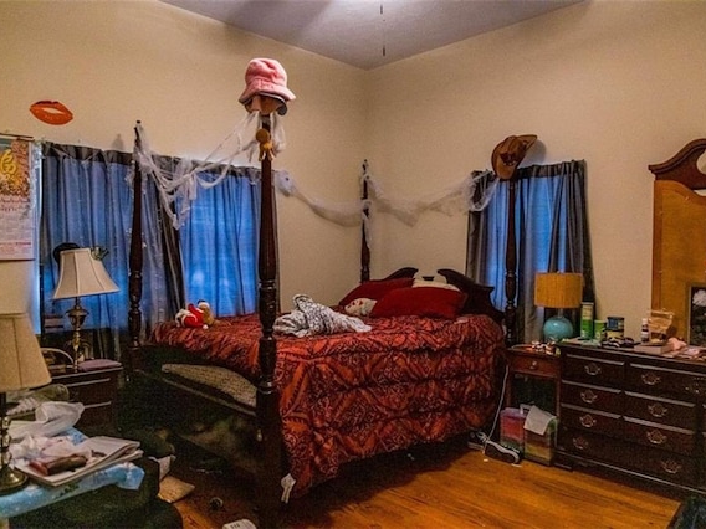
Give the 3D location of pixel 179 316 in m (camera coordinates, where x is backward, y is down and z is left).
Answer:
(-3.40, 0.32, 1.06)

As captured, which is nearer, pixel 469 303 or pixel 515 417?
pixel 515 417

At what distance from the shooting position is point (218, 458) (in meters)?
3.02

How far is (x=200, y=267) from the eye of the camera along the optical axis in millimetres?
4059

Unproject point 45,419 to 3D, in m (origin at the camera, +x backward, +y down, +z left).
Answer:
(-2.08, 0.58, 1.15)

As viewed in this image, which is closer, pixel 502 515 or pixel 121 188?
pixel 502 515

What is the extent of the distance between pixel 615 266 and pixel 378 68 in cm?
290

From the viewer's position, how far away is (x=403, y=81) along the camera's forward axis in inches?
198

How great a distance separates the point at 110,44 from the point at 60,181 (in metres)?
1.00

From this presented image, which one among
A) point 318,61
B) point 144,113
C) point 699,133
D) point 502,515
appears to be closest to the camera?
point 502,515

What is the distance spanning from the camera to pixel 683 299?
322 cm

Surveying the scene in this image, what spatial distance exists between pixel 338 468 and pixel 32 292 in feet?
7.00

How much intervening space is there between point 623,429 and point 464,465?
0.94 m

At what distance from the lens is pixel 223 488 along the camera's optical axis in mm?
3005

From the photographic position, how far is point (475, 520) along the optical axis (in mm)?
2649

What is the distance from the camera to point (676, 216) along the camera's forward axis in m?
3.26

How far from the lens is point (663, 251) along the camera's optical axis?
3.33 meters

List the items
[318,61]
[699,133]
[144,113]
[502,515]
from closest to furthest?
[502,515]
[699,133]
[144,113]
[318,61]

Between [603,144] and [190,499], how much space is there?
10.9ft

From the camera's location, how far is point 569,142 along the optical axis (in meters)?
3.84

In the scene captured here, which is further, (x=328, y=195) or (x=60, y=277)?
(x=328, y=195)

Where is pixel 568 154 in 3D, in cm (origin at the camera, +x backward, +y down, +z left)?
(-385, -77, -152)

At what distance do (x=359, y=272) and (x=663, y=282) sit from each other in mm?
2659
